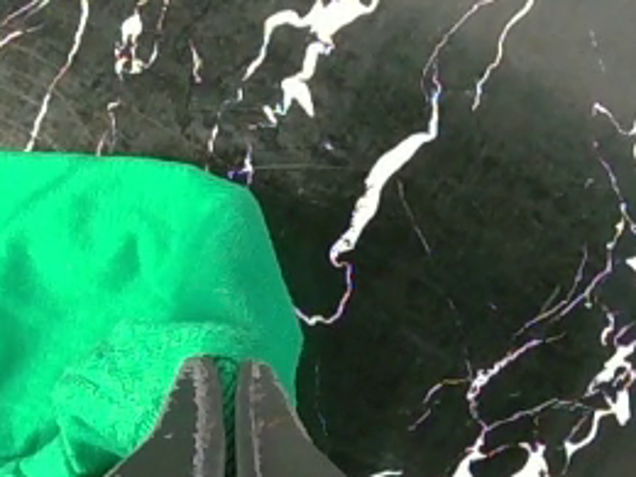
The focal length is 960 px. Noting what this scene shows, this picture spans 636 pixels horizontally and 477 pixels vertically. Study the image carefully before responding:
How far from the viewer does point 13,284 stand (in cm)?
26.6

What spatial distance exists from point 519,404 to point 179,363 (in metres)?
0.165

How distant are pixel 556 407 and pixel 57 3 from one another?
7.90 inches

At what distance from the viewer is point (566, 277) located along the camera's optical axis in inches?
11.65

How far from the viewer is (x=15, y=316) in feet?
0.872

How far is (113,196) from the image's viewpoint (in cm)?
27.2

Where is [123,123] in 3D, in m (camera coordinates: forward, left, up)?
(0.302, 0.062, 0.036)

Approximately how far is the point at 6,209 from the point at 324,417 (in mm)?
114

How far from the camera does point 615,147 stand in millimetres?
297

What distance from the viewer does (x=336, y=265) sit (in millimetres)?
298

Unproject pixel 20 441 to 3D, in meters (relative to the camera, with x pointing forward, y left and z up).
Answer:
(0.267, 0.085, -0.058)

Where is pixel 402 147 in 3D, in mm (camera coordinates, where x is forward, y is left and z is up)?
(299, -25, 28)

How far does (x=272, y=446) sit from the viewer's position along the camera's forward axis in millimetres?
106

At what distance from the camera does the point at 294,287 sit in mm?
298

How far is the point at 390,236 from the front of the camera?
298 millimetres
